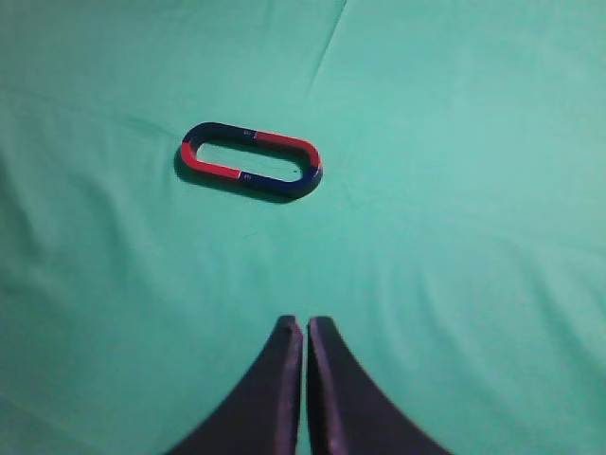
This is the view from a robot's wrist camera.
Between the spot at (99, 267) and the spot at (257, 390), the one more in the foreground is the spot at (257, 390).
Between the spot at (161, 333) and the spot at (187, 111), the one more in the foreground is the spot at (161, 333).
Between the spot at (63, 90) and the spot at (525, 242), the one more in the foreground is the spot at (525, 242).
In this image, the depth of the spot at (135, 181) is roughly 53.8 cm.
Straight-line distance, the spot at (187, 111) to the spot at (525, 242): 40.8 cm.
